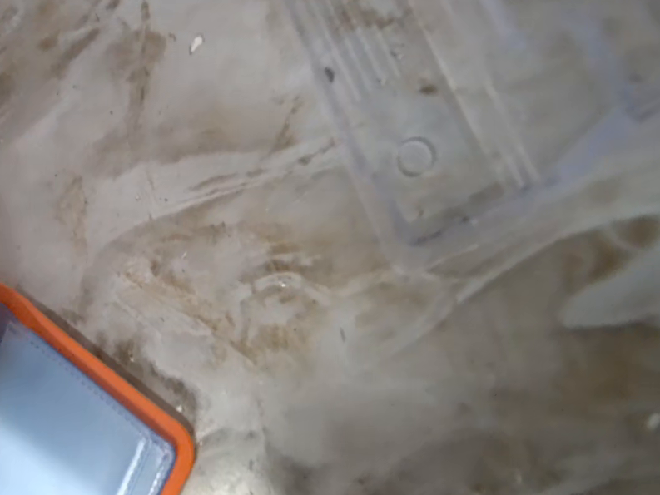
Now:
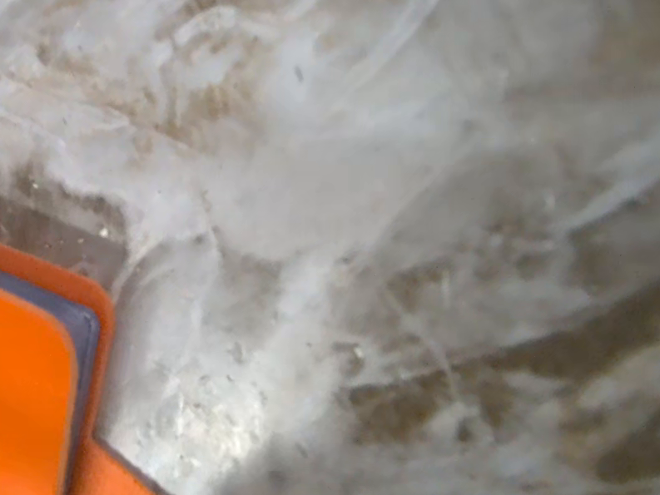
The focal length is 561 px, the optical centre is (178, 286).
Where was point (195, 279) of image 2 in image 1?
[244, 464]
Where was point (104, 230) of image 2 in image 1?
[180, 406]
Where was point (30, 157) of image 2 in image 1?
[131, 337]
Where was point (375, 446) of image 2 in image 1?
out of view
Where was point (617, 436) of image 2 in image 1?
out of view
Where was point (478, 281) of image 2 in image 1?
out of view
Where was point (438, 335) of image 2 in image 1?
out of view
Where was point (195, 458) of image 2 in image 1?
out of view
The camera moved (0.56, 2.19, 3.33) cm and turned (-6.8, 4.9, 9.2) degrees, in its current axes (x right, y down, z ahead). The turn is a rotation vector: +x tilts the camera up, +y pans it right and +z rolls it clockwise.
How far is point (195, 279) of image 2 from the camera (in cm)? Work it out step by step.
In image 1: (244, 464)
Lens distortion: small, but non-square pixels can throw off triangulation
Depth ≈ 10.0 cm
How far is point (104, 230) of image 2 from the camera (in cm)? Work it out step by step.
In image 1: (180, 406)
Lens distortion: small, but non-square pixels can throw off triangulation
Depth ≈ 10.5 cm
